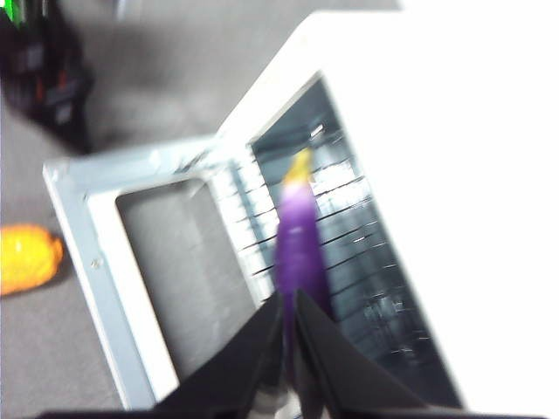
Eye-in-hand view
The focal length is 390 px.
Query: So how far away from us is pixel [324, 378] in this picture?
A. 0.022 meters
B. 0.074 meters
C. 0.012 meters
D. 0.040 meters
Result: B. 0.074 meters
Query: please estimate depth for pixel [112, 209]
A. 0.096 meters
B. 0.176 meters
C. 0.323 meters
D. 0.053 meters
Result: C. 0.323 meters
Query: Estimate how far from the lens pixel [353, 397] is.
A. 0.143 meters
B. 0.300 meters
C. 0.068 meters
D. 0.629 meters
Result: C. 0.068 meters
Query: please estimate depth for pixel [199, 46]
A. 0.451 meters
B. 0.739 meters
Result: A. 0.451 meters
